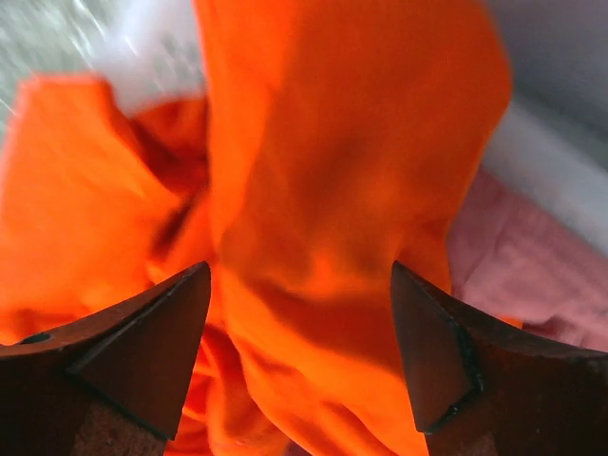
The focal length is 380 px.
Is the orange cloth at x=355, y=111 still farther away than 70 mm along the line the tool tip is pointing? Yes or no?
No.
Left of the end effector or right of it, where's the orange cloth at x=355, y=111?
right
